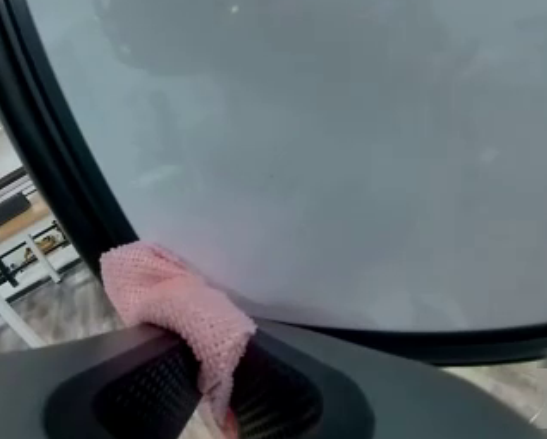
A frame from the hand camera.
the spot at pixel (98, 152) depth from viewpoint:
76 millimeters
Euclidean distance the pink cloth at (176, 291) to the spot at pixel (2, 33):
123 millimeters
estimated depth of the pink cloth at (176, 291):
94 millimeters
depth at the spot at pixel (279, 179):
71 millimeters
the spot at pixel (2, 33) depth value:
48 millimeters
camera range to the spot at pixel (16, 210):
927 millimeters
